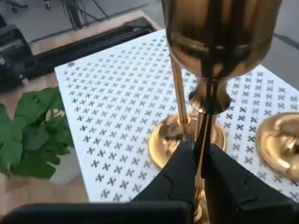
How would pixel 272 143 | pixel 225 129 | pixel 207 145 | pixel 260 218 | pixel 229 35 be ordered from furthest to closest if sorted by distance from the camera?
pixel 225 129 → pixel 272 143 → pixel 207 145 → pixel 229 35 → pixel 260 218

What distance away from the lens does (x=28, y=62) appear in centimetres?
61.7

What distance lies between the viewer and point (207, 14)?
6.7 cm

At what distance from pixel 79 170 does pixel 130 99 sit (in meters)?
0.163

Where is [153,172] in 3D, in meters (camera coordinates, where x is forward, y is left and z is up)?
(0.202, -0.004, -0.049)

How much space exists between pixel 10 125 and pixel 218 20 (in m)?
0.291

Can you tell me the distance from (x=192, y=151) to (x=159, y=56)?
0.242 metres

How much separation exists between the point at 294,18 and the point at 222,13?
2.592m

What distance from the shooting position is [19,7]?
12.017ft

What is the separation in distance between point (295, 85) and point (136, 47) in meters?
1.568

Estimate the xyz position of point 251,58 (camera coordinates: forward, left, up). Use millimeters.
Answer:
(74, -31, 16)

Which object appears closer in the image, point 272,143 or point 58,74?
point 272,143

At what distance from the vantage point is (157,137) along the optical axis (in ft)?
0.719

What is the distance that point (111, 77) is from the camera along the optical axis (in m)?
0.308

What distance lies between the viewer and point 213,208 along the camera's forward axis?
0.078 metres

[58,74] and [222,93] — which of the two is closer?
[222,93]

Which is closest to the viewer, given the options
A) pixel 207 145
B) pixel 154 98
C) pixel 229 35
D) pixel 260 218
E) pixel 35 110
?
pixel 260 218

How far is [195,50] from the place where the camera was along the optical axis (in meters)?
0.074

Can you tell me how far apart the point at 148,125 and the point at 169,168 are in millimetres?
162

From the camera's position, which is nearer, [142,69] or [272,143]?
[272,143]

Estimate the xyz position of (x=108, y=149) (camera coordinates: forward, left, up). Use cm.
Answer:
(22.9, 3.7, -3.4)

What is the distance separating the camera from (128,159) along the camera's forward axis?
21.6cm

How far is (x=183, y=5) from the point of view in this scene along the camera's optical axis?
2.73 inches
